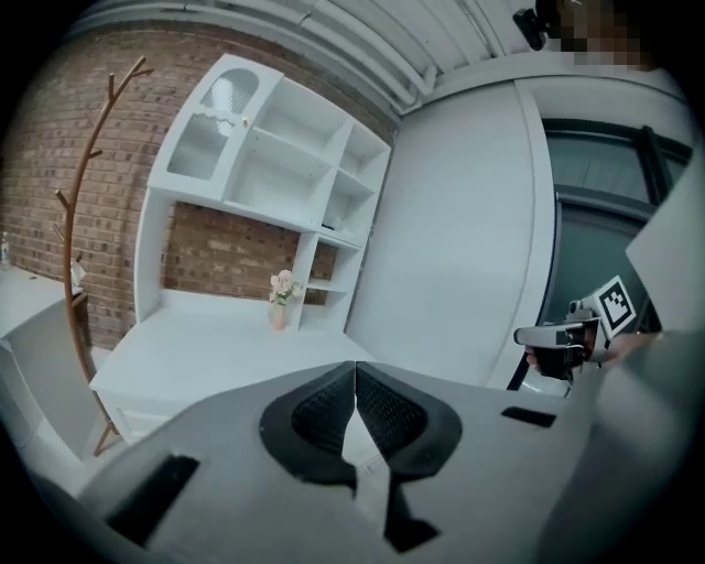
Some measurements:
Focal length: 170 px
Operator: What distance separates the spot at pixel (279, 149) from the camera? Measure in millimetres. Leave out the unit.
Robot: 587
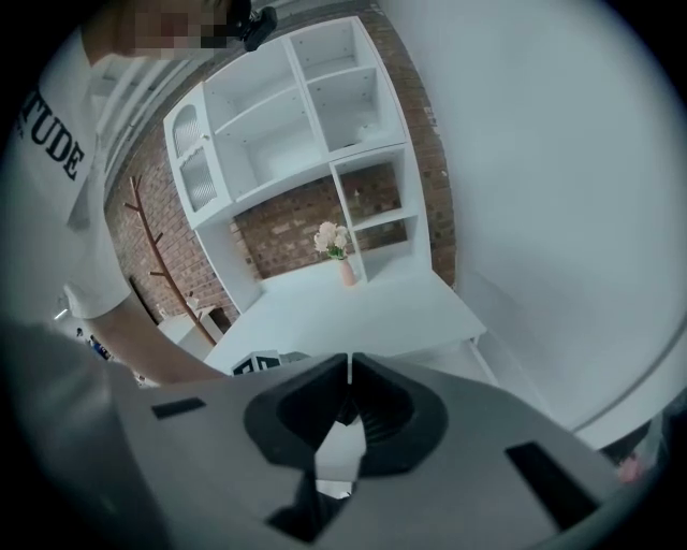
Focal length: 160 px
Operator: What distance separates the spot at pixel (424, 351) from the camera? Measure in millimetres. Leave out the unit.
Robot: 371
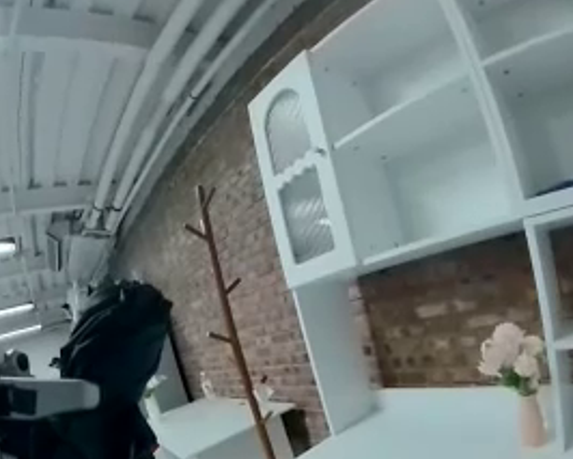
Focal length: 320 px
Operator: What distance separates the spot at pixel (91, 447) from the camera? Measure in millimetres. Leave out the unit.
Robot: 216
